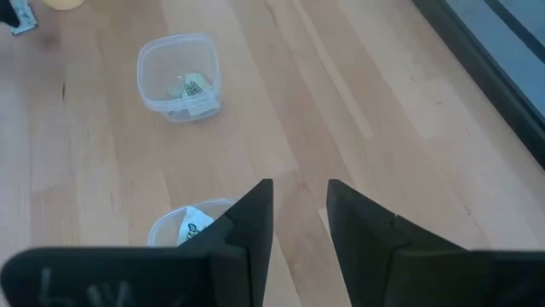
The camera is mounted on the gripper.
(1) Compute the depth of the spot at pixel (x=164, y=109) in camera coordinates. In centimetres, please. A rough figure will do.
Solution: Around 28 cm
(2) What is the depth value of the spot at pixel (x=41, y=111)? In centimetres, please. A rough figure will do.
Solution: Around 33 cm
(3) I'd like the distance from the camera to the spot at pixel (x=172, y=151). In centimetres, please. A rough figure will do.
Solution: Around 31 cm
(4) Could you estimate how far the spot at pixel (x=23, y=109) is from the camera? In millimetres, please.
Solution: Around 331 mm
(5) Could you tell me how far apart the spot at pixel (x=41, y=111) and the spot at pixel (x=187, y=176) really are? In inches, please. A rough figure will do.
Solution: Around 8 in
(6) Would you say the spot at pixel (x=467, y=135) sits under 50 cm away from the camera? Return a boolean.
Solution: True
